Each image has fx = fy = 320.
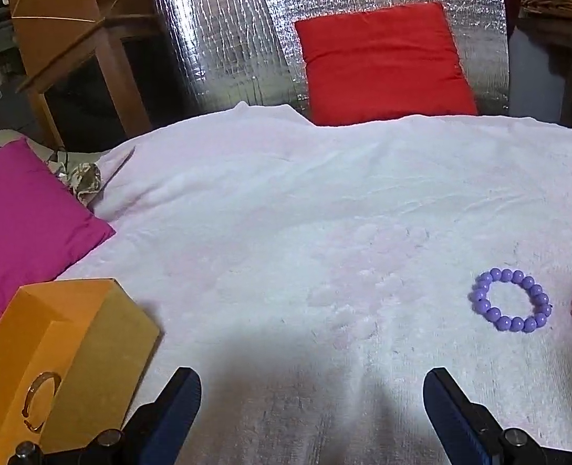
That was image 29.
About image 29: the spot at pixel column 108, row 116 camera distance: 0.808 meters
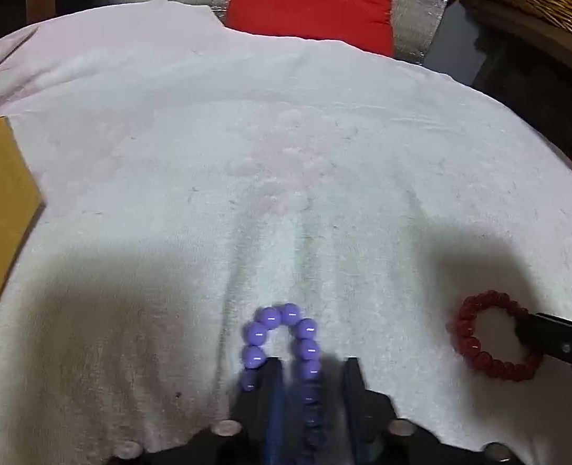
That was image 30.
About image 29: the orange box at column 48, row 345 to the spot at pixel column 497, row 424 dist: 0.386 meters
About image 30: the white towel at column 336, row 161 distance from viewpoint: 0.222 meters
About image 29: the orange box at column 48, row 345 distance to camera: 0.266 meters
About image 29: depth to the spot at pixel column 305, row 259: 0.271 meters
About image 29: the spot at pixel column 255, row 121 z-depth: 0.573 meters
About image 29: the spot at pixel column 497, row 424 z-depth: 0.064 meters
